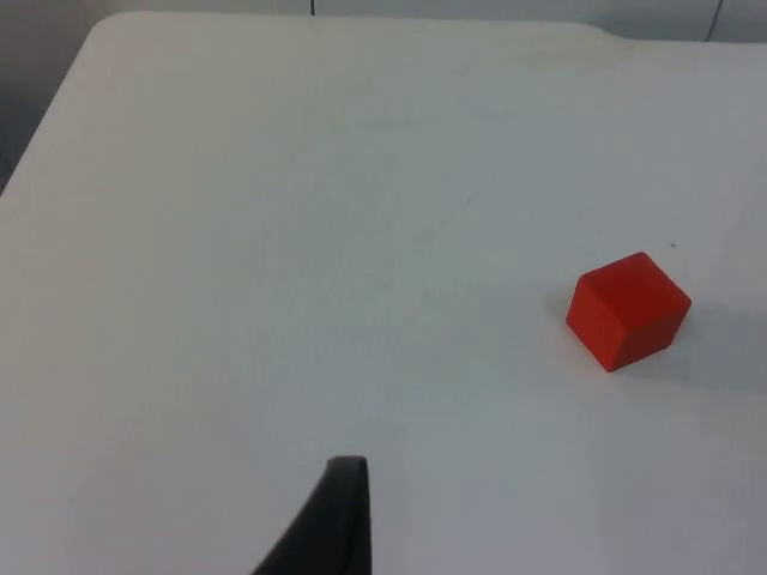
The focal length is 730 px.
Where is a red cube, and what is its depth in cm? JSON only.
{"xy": [627, 309], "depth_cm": 44.4}
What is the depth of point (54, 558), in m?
0.39
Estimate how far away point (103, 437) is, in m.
0.44
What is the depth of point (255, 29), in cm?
73.9
